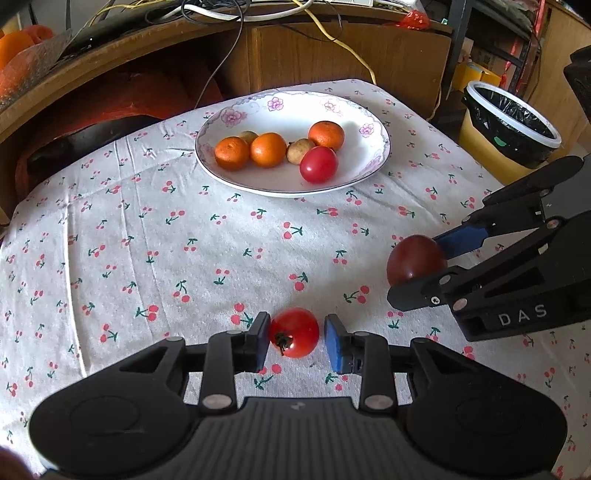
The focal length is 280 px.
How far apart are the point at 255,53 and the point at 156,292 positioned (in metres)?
0.320

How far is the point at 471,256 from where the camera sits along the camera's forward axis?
19.8cm

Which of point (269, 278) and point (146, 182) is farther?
point (146, 182)

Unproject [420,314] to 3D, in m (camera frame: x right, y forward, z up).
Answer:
(0.085, 0.173, -0.040)

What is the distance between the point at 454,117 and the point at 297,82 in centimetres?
58.3

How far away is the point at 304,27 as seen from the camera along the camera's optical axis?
27.7 centimetres

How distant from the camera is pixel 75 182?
0.242 meters

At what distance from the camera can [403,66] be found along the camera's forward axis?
394mm

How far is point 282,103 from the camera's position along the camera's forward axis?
287mm

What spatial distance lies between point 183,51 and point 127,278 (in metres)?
0.482

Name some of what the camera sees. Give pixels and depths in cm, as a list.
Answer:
- glossy red tomato (294,333): 14.2 cm
- plate (259,110): 28.3 cm
- tablecloth (154,235): 20.6 cm

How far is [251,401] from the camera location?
0.058 m

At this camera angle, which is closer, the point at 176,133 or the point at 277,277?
the point at 277,277

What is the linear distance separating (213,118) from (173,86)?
0.177 m

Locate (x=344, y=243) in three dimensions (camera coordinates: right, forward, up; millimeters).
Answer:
(36, 204, 9)

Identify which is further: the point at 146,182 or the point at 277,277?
the point at 146,182

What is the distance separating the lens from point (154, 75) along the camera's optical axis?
1.009ft

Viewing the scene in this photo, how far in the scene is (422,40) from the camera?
35.6 cm
